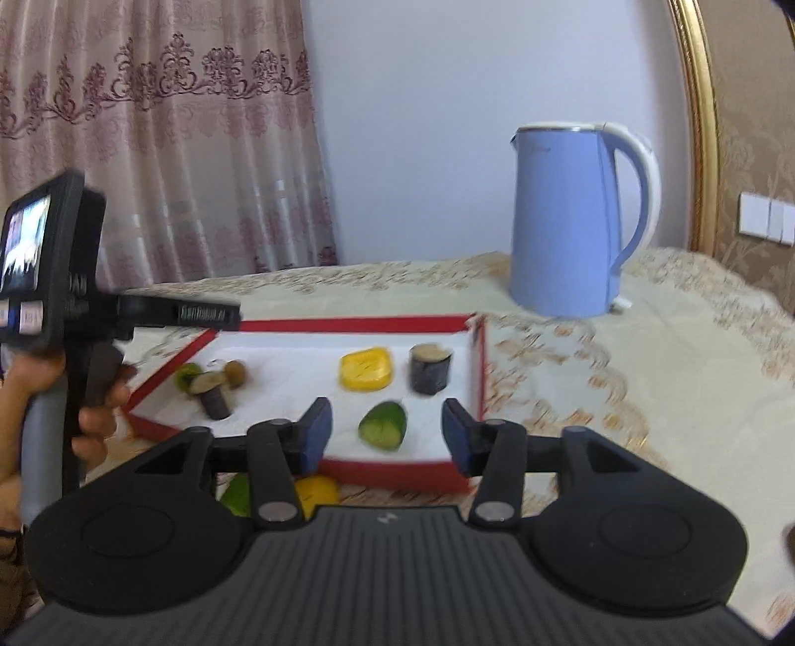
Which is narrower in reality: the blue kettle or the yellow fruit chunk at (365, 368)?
yellow fruit chunk
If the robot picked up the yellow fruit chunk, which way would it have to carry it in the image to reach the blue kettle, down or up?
up
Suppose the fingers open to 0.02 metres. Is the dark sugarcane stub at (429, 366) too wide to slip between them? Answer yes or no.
Yes
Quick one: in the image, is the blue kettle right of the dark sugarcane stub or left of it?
right
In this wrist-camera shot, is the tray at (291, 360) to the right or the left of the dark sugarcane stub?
left
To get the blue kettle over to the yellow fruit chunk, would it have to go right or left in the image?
left
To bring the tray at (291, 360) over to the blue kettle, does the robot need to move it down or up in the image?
up
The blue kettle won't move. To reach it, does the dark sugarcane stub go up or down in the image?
up
